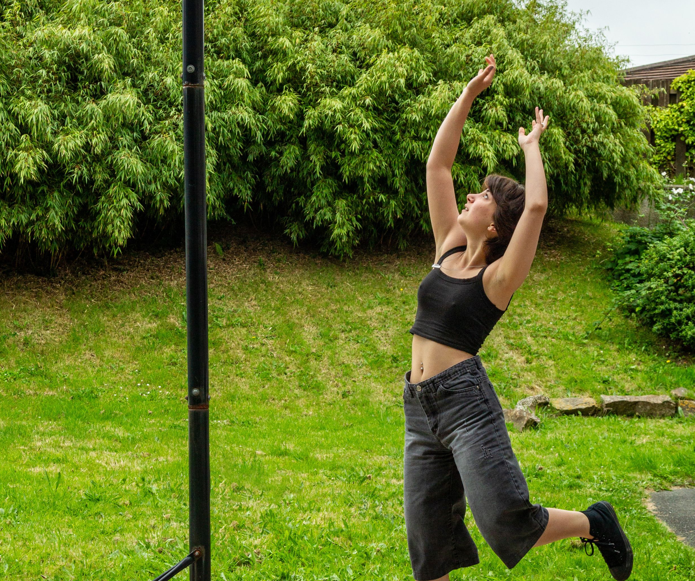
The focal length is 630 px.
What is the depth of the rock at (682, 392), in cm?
697.3
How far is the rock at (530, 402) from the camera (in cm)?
650.0
